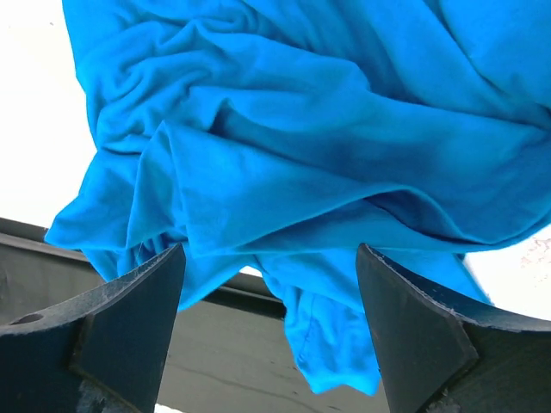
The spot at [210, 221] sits 17.7 cm from the camera.
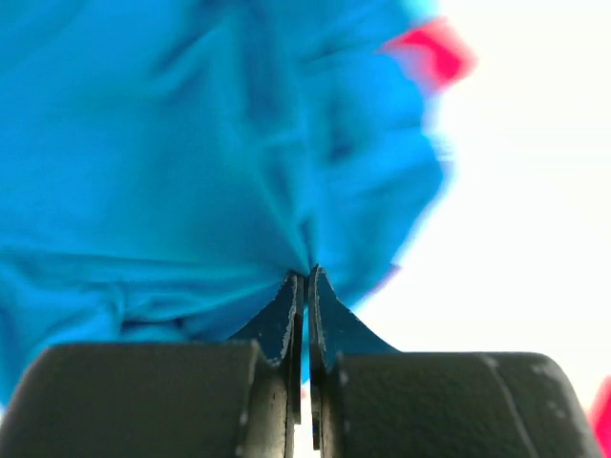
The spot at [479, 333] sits 49.2 cm from the camera.
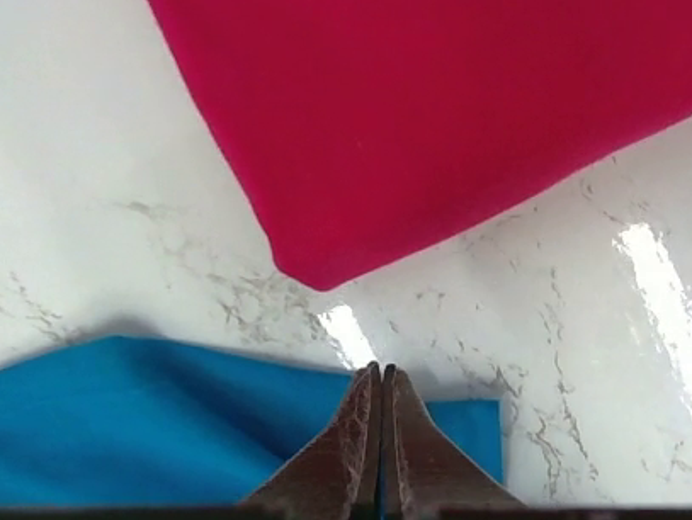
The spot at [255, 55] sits 16.4 cm from the camera.
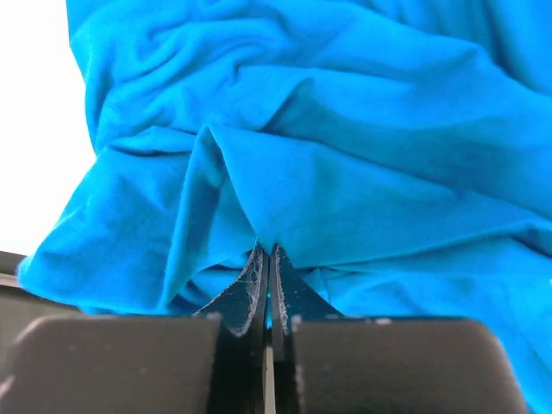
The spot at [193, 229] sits 13.8 cm from the camera.
